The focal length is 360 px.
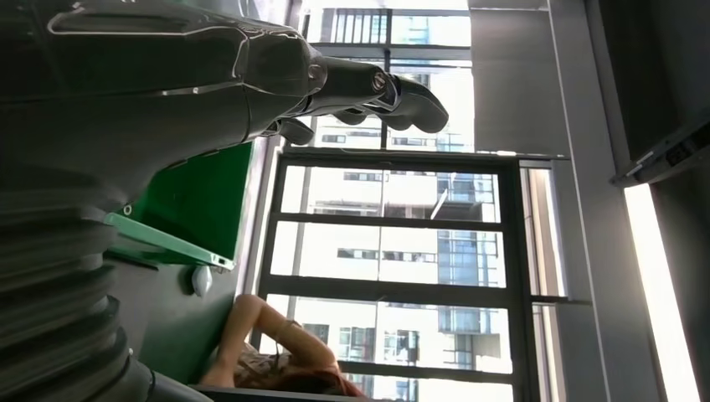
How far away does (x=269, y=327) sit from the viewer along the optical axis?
2.777 ft
